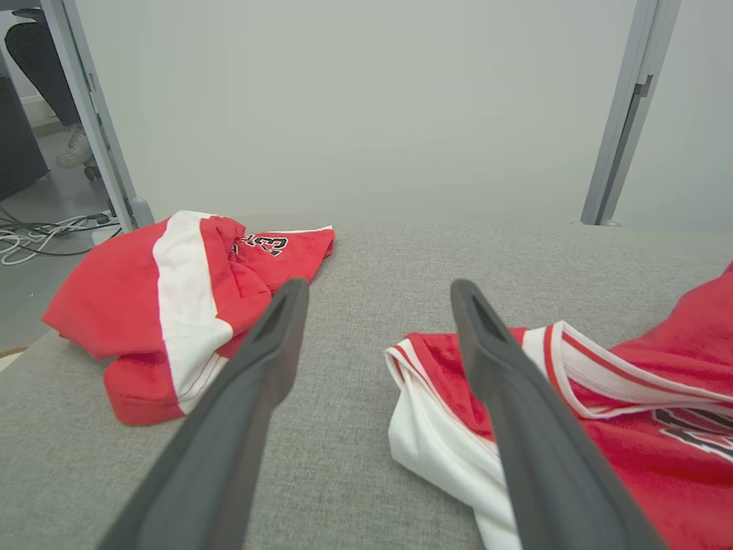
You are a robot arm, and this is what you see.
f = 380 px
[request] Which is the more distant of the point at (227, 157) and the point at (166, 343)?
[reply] The point at (227, 157)
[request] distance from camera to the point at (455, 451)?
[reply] About 0.167 m
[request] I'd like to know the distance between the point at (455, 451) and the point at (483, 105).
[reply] About 0.621 m
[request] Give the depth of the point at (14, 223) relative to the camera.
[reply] About 1.365 m
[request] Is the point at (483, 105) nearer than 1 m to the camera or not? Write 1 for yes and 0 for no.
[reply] 1
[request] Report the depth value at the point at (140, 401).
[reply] About 0.218 m
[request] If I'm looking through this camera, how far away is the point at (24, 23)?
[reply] About 1.349 m
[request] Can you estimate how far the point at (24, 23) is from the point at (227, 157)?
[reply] About 1.314 m
